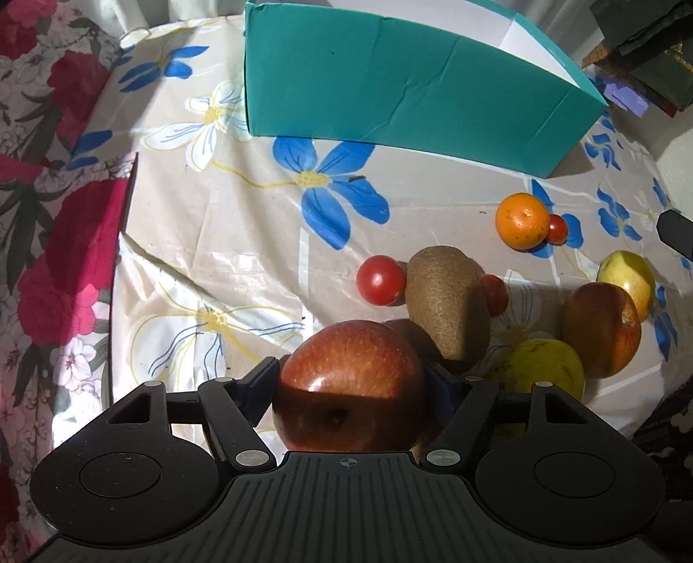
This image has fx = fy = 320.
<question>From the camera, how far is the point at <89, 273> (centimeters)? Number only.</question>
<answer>15.8</answer>
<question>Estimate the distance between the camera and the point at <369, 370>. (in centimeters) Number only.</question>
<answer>10.8</answer>
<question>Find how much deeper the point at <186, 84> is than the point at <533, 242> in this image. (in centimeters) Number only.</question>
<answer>3.5</answer>
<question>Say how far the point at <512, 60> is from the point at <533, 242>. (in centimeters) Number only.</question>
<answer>12.9</answer>
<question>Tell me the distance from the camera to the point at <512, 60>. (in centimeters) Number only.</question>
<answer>15.4</answer>
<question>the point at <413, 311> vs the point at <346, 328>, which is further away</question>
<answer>point at <413, 311></answer>
